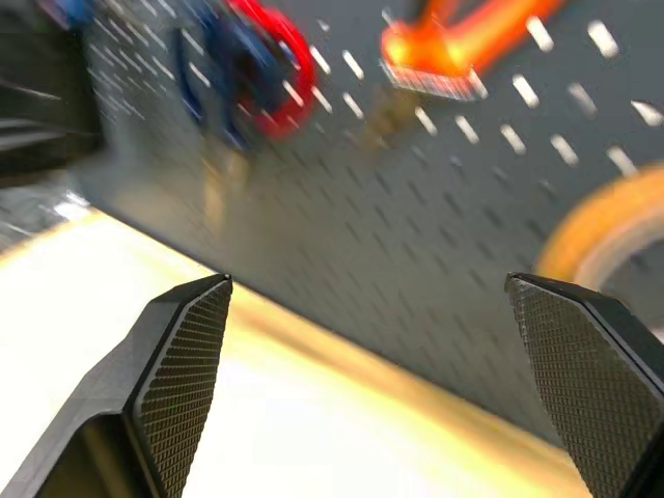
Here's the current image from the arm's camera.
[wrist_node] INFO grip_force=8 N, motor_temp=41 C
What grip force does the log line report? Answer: 8 N
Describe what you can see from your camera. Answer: A dark grey slotted panel runs diagonally across the view, with blurry red, blue and orange items on it and an orange ring-shaped object at the right. Below it is a very bright, pale surface with a yellowish edge. Two dark, ridged gripper fingers reach in from the lower left and right.
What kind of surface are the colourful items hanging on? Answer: They are hanging on a dark grey panel full of small slots, like a pegboard.
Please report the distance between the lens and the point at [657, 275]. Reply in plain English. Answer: The depth is 0.179 m.
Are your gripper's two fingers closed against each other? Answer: No, the two fingers are wide apart.
